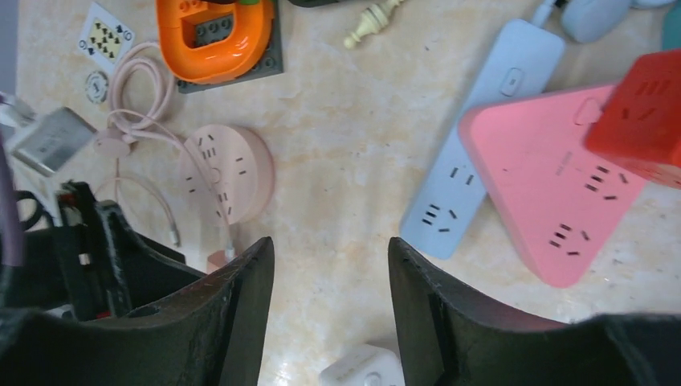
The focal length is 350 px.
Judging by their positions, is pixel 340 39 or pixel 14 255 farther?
pixel 340 39

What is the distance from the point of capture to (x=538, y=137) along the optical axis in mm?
212

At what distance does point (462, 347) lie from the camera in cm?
6.3

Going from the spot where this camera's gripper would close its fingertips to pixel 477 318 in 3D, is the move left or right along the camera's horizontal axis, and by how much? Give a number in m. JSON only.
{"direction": "right", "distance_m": 0.031}

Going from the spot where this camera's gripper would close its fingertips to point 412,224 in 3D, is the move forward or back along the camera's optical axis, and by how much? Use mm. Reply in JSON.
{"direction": "forward", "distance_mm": 113}

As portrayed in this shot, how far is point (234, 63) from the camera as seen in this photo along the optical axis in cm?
32.4

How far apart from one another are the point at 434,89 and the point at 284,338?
0.917 ft

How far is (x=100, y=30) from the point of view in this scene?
1.396 feet

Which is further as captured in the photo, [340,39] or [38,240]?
[340,39]

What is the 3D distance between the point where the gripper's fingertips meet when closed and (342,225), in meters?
0.175

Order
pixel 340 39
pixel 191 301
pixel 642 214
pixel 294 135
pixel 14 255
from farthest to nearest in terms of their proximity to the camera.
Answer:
1. pixel 294 135
2. pixel 340 39
3. pixel 642 214
4. pixel 14 255
5. pixel 191 301

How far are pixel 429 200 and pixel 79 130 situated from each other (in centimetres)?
24.4

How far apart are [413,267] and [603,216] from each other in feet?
0.607

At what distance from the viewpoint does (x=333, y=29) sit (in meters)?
0.313

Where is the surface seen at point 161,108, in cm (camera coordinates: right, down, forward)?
(-20.0, -9.6, 38.4)

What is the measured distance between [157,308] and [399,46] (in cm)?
27.9

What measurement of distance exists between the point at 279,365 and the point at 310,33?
333mm

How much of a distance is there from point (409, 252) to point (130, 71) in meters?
0.425

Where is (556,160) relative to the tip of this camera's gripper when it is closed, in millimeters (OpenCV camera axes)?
(138, -42, 65)

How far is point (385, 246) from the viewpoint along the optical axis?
31.0 centimetres

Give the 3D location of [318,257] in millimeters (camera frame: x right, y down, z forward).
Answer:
(-22, 60, 336)

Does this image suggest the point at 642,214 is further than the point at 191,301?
Yes

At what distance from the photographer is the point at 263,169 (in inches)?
12.97

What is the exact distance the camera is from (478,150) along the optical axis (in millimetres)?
218

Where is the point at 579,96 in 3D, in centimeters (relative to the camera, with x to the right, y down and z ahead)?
(14.2, -5.9, 20.4)

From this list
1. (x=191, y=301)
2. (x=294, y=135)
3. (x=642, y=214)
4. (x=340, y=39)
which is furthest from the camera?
(x=294, y=135)

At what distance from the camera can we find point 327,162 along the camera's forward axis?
1.064 ft
